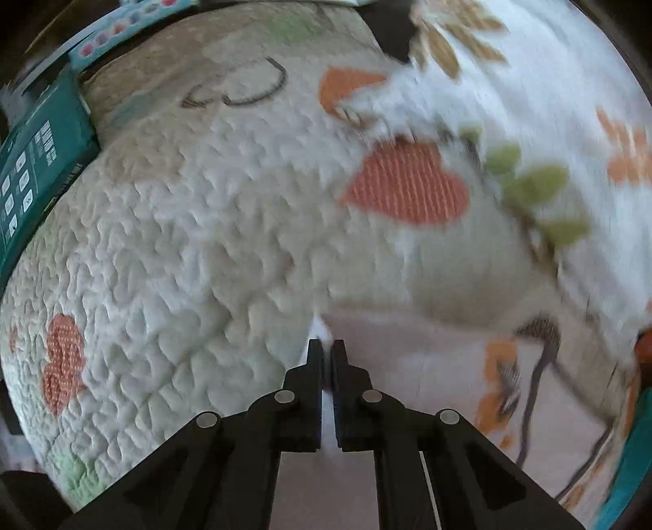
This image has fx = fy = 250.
From the lens, pixel (157, 304) is about 12.7 centimetres away.
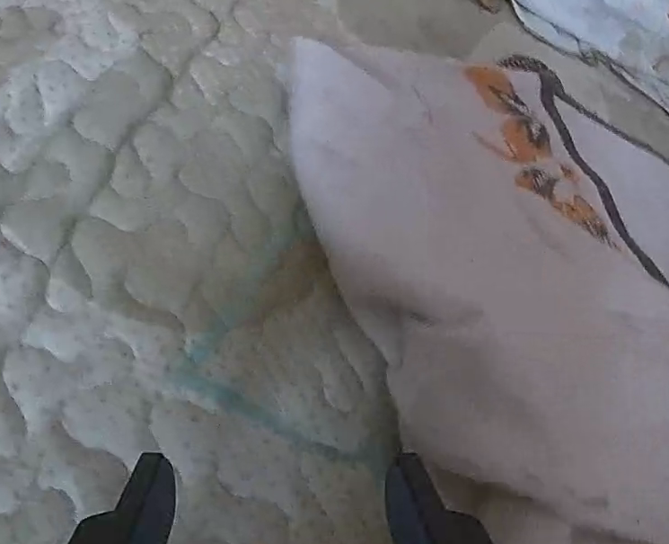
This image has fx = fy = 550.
From the lens, pixel (91, 164) is about 16.8 centimetres away.
